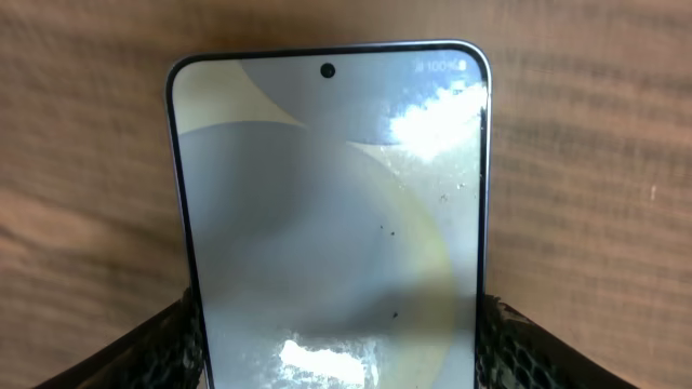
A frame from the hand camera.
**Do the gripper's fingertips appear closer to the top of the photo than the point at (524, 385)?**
Yes.

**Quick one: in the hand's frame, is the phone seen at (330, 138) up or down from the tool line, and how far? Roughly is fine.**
Move the gripper 5 centimetres up.

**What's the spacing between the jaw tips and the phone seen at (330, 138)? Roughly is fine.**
About 5 centimetres from the phone seen at (330, 138).

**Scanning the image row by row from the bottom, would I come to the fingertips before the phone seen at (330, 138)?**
Yes.

